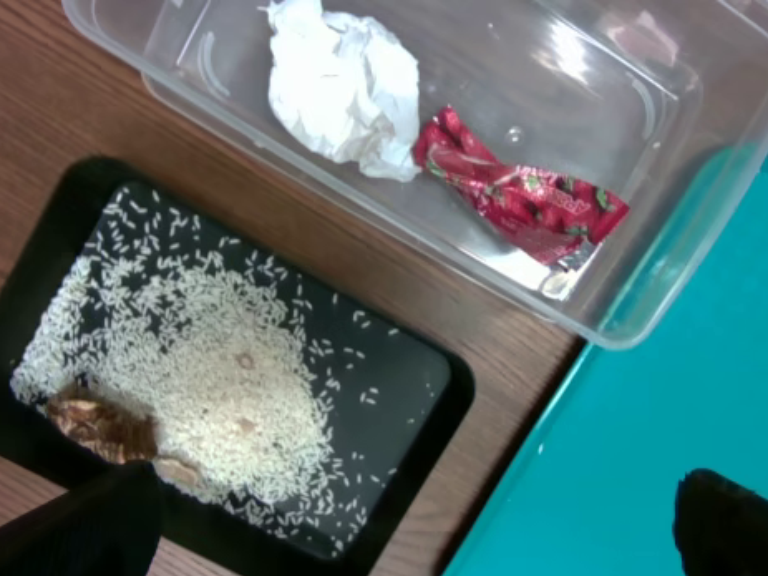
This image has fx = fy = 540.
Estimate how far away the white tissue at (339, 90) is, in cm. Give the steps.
Real size ≈ 8.4 cm
Edges: (269, 92), (416, 89)
Apparent size = √((416 - 269)² + (92 - 89)²) = 147 px
Distance from the camera = focal length · real size / apparent size = 540 · 8.4 / 147 = 30.9 cm
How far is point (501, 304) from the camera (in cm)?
36.4
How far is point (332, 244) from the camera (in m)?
0.352
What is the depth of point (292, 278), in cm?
35.0
